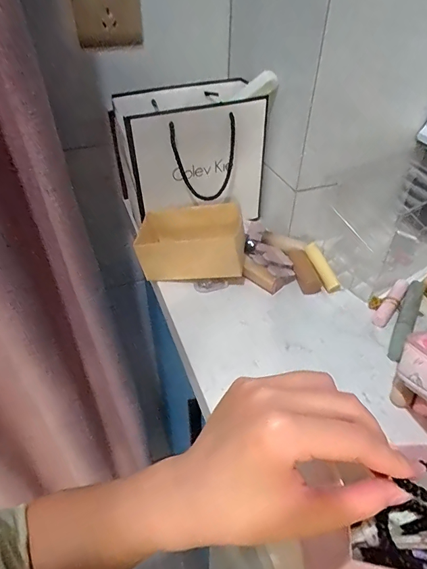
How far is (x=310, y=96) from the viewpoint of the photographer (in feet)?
1.413

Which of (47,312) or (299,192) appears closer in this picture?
(299,192)

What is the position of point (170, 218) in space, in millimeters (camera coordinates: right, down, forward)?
(-60, -92, 529)

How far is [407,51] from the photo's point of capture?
0.441 m

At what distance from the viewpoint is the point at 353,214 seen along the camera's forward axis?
580mm

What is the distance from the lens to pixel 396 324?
1.462 ft

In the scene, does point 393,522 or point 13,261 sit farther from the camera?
point 13,261

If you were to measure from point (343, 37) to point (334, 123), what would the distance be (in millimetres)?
93

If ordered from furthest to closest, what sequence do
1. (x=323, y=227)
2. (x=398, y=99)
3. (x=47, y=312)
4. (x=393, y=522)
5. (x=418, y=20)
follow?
(x=47, y=312) > (x=323, y=227) > (x=398, y=99) > (x=418, y=20) > (x=393, y=522)

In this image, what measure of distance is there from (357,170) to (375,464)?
45.0 centimetres

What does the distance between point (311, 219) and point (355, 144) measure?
0.115 metres

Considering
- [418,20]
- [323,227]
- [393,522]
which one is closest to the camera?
[393,522]

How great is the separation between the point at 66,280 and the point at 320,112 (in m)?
0.488

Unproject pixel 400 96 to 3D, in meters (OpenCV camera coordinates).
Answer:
(0.235, -0.236, 0.476)

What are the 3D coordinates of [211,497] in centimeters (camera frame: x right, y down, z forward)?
(-0.1, 10.4, 18.6)

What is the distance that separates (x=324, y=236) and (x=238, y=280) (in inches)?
6.65

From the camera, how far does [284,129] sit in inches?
19.56

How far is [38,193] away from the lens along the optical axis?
0.485 meters

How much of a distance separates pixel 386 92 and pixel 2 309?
27.78 inches

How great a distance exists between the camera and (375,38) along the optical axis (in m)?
0.417

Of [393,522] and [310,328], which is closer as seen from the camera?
[393,522]

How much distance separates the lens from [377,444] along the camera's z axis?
0.179m

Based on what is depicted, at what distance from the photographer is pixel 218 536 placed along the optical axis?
19.1 cm
